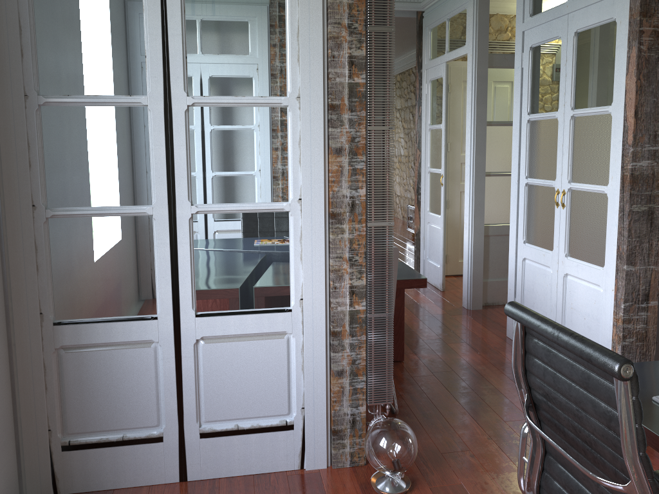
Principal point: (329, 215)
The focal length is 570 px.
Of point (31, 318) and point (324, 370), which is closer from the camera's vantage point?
point (31, 318)

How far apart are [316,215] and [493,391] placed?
5.56ft

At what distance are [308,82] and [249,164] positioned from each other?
41cm

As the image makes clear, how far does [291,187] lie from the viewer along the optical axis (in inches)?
93.1

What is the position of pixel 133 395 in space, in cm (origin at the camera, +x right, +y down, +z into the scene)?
(-81, 75, 235)

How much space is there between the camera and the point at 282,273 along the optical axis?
7.90ft

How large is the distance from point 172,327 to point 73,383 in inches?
17.8

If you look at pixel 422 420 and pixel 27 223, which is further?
pixel 422 420

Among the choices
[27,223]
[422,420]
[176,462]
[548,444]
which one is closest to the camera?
[548,444]

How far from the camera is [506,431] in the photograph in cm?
283

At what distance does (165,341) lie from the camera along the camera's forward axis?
2.34 metres

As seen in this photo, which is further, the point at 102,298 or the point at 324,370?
the point at 324,370

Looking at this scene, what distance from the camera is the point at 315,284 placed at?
7.91ft

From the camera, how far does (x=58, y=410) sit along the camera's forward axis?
2.31m

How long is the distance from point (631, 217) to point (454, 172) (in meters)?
3.58

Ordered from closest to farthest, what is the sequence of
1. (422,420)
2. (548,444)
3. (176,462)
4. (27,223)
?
(548,444) < (27,223) < (176,462) < (422,420)

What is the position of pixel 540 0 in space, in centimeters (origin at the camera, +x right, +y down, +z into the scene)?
(137, -139, 370)

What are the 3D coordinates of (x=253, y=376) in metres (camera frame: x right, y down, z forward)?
(-0.32, 0.69, 2.43)

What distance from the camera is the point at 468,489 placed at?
2.36m

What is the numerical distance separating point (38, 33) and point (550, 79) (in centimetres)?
290

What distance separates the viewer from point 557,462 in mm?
1463

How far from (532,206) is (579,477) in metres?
2.71

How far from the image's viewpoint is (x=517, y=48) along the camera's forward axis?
396 centimetres
